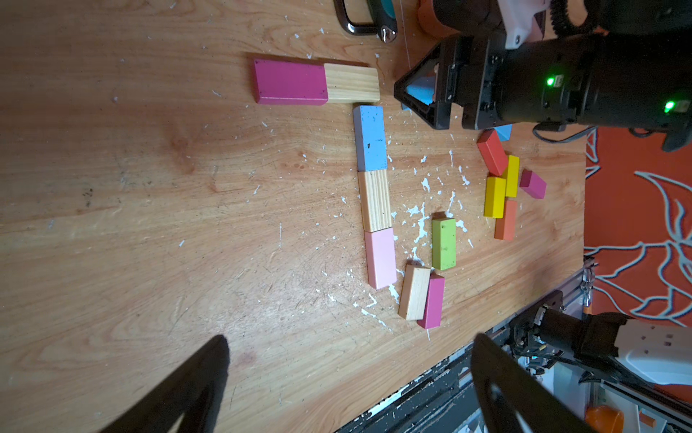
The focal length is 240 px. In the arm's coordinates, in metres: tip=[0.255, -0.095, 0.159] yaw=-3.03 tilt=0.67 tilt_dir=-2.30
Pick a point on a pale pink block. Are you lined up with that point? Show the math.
Pale pink block: pixel (378, 239)
Going straight down, the gripper lands at: (269, 263)
Error right in the picture ≈ 0.110 m
Error up in the picture ≈ 0.014 m
Picture right, in the arm's axes = (cos(yaw), sin(yaw)) = (cos(-3.03), sin(-3.03)) = (-0.994, -0.111)
Picture up, in the arm's axes = (-sin(yaw), cos(yaw)) = (0.111, -0.994)
Move = error right × picture right + error up × picture up = 0.110 × (-0.994, -0.111) + 0.014 × (0.111, -0.994) = (-0.108, -0.026) m
Goal = tip + move = (0.255, -0.095) + (-0.108, -0.026) = (0.147, -0.121) m
Length of the move = √((-0.108)² + (-0.026)²) = 0.111 m
Lined up (within 0.02 m)? 0.111 ≥ 0.02, so no
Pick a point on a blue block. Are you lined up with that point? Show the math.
Blue block: pixel (368, 114)
Going straight down, the gripper lands at: (269, 263)
Error right in the picture ≈ 0.094 m
Error up in the picture ≈ 0.133 m
Picture right, in the arm's axes = (cos(yaw), sin(yaw)) = (cos(-3.03), sin(-3.03)) = (-0.994, -0.111)
Picture up, in the arm's axes = (-sin(yaw), cos(yaw)) = (0.111, -0.994)
Move = error right × picture right + error up × picture up = 0.094 × (-0.994, -0.111) + 0.133 × (0.111, -0.994) = (-0.079, -0.143) m
Goal = tip + move = (0.255, -0.095) + (-0.079, -0.143) = (0.176, -0.238) m
Length of the move = √((-0.079)² + (-0.143)²) = 0.163 m
Lined up (within 0.02 m)? 0.163 ≥ 0.02, so no
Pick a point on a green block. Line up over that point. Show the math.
Green block: pixel (443, 226)
Going straight down, the gripper lands at: (269, 263)
Error right in the picture ≈ 0.213 m
Error up in the picture ≈ 0.021 m
Picture right, in the arm's axes = (cos(yaw), sin(yaw)) = (cos(-3.03), sin(-3.03)) = (-0.994, -0.111)
Picture up, in the arm's axes = (-sin(yaw), cos(yaw)) = (0.111, -0.994)
Move = error right × picture right + error up × picture up = 0.213 × (-0.994, -0.111) + 0.021 × (0.111, -0.994) = (-0.209, -0.045) m
Goal = tip + move = (0.255, -0.095) + (-0.209, -0.045) = (0.046, -0.140) m
Length of the move = √((-0.209)² + (-0.045)²) = 0.214 m
Lined up before the move (within 0.02 m)? 0.214 ≥ 0.02, so no
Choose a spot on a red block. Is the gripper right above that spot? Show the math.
Red block: pixel (491, 149)
Going straight down, the gripper lands at: (269, 263)
Error right in the picture ≈ 0.307 m
Error up in the picture ≈ 0.121 m
Picture right, in the arm's axes = (cos(yaw), sin(yaw)) = (cos(-3.03), sin(-3.03)) = (-0.994, -0.111)
Picture up, in the arm's axes = (-sin(yaw), cos(yaw)) = (0.111, -0.994)
Move = error right × picture right + error up × picture up = 0.307 × (-0.994, -0.111) + 0.121 × (0.111, -0.994) = (-0.292, -0.154) m
Goal = tip + move = (0.255, -0.095) + (-0.292, -0.154) = (-0.037, -0.249) m
Length of the move = √((-0.292)² + (-0.154)²) = 0.330 m
Lined up (within 0.02 m)? 0.330 ≥ 0.02, so no
